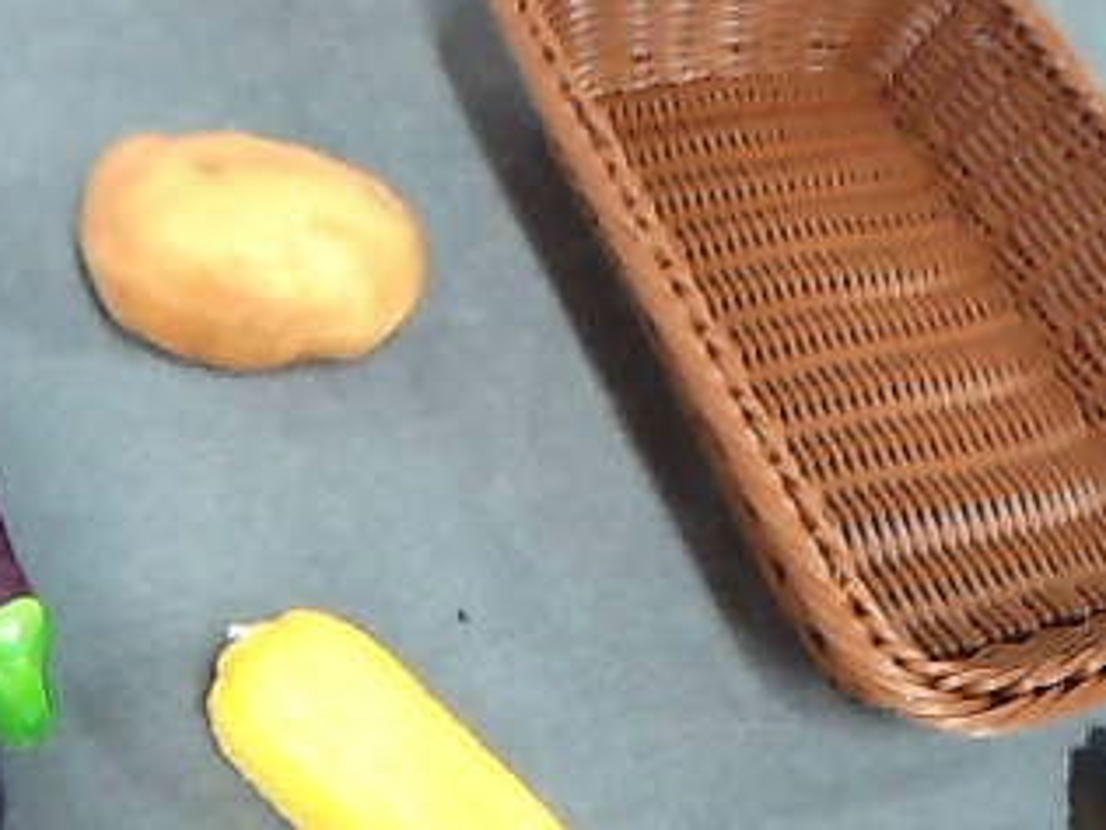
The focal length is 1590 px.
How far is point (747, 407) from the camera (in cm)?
40.6
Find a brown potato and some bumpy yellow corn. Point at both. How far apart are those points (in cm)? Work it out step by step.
Brown potato: at (246, 253), depth: about 40.9 cm
Bumpy yellow corn: at (323, 719), depth: about 35.0 cm
Offset across the image: about 11.4 cm
Depth offset = 40.9 - 35.0 = 5.9 cm
Distance = sqrt(offset across the image^2 + depth offset^2) = sqrt(11.4^2 + 5.9^2) = 12.8 cm
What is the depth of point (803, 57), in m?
0.575
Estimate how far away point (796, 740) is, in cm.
42.7
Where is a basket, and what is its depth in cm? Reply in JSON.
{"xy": [1041, 474], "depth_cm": 49.2}
